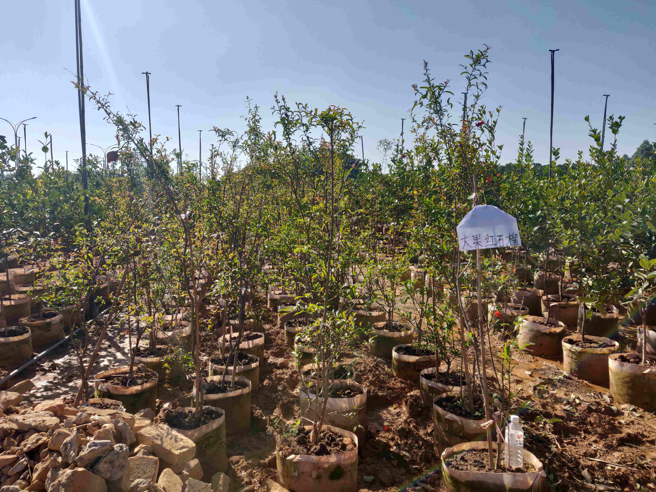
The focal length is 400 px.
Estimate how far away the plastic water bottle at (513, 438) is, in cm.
288.5
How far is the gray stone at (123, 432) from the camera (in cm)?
311.5
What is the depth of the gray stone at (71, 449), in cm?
260.5
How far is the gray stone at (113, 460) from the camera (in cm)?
261.9
